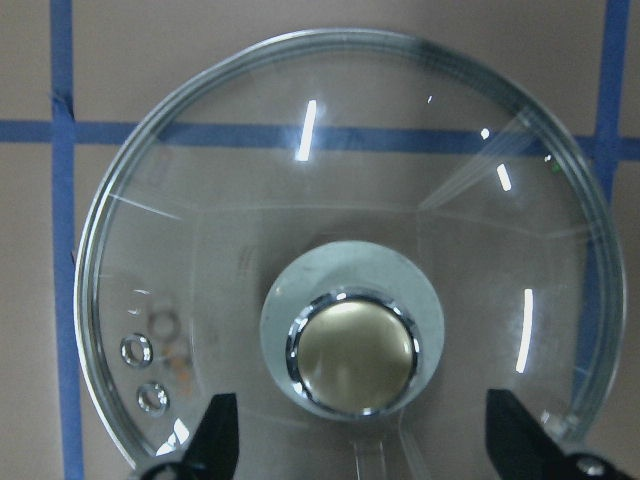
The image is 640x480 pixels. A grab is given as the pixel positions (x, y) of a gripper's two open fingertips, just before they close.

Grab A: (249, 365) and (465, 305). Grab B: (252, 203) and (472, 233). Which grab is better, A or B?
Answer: A

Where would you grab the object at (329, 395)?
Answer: [[242, 327], [459, 314]]

